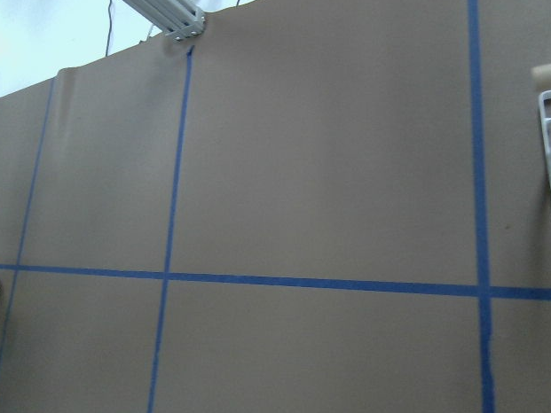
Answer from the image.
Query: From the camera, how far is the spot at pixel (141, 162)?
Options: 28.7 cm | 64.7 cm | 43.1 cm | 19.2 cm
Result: 64.7 cm
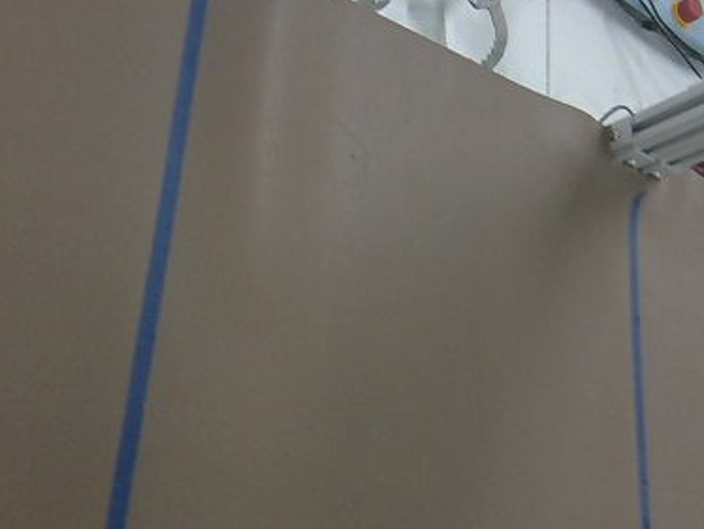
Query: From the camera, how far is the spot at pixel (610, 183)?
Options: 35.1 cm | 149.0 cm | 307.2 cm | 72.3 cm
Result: 72.3 cm
